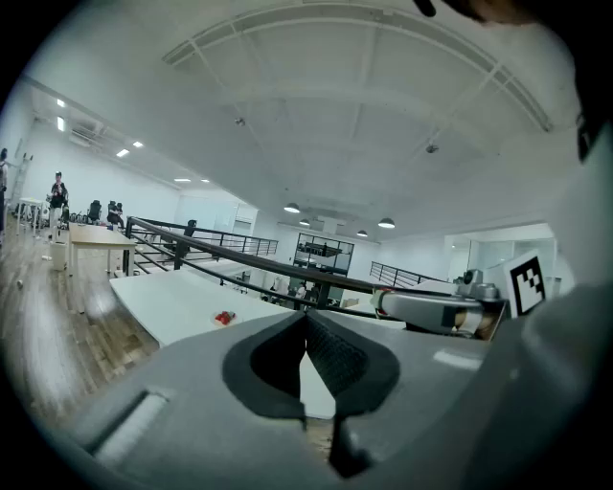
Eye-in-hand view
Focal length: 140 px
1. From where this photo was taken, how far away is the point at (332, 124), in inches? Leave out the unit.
102.9
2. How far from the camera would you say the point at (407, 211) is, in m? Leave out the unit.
4.757
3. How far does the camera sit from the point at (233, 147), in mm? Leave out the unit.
2972
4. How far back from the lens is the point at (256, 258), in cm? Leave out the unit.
103.5
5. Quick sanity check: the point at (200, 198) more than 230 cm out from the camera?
yes
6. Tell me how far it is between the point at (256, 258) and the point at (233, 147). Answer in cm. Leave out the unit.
339.2
